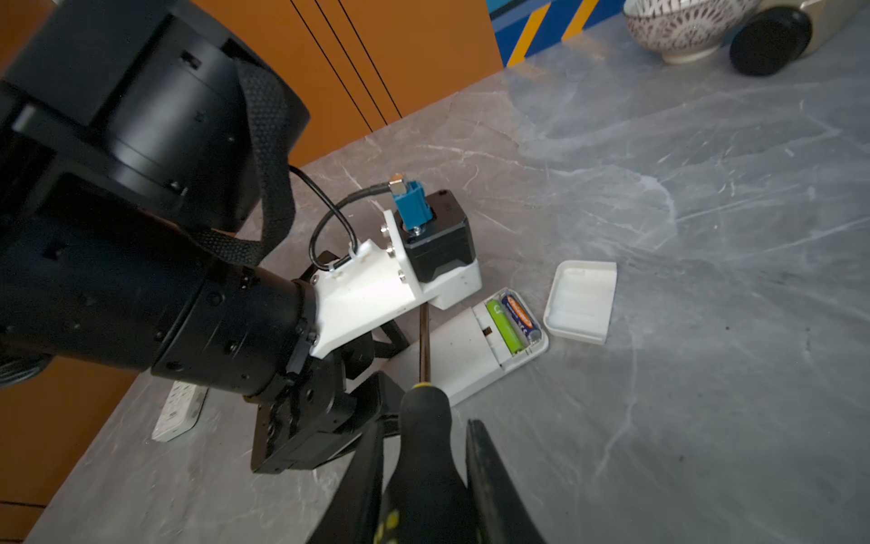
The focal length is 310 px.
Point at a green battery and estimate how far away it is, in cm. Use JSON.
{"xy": [494, 307], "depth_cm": 22.9}
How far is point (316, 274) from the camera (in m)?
0.179
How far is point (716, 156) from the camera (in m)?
0.229
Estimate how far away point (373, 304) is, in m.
0.148
